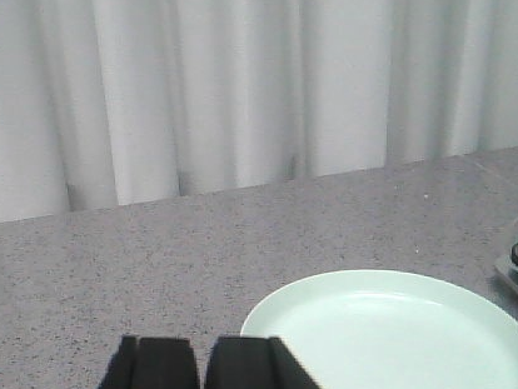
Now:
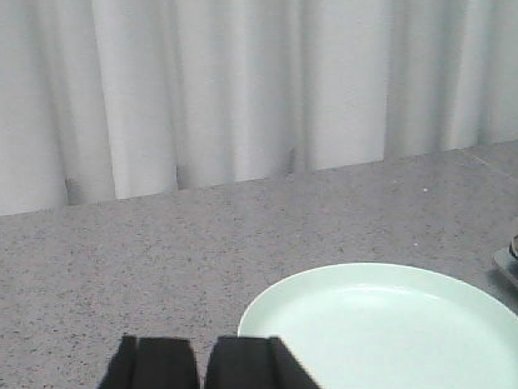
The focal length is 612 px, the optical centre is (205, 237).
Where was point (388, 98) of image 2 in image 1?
[389, 104]
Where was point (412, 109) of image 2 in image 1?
[413, 115]
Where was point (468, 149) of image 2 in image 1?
[469, 155]
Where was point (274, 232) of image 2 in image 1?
[275, 238]
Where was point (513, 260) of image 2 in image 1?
[514, 268]
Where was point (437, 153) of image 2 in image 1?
[438, 159]
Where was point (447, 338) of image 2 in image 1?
[448, 345]
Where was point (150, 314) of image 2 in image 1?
[152, 320]
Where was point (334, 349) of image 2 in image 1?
[336, 356]
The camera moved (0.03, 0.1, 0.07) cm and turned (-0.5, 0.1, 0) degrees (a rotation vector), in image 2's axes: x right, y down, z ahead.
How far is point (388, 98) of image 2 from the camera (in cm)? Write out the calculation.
In image 1: (389, 104)
Lens distortion: small
With the camera's turn undone = (389, 104) rotated by (0.5, -0.1, 0) degrees = (388, 98)
Shift in x = 388 - 388 = 0 px, too small to triangulate
Depth ≈ 70.3 cm
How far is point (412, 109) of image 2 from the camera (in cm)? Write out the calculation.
In image 1: (413, 115)
Lens distortion: small
With the camera's turn undone = (413, 115) rotated by (0.5, -0.1, 0) degrees = (412, 110)
Shift in y = 110 - 109 = 1 px, too small to triangulate
Depth ≈ 73.4 cm
